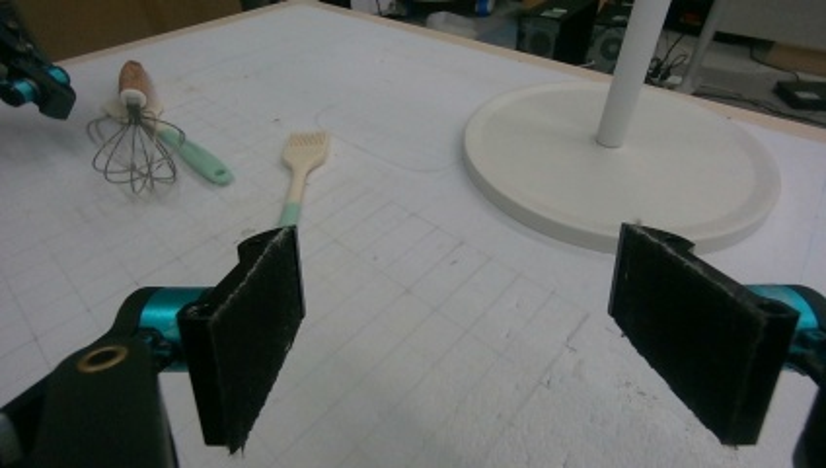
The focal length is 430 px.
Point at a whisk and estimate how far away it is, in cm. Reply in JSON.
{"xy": [133, 160], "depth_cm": 32.7}
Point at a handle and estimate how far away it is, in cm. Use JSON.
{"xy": [205, 162], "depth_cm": 31.7}
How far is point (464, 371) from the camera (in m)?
0.188
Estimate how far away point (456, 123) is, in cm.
35.4
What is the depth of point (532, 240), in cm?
24.7
